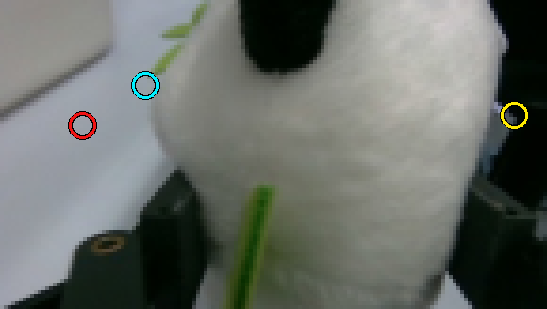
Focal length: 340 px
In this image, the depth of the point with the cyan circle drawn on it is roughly twenty-nine centimetres.
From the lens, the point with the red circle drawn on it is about twenty-five centimetres away.
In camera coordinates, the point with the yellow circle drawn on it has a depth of thirty-three centimetres.
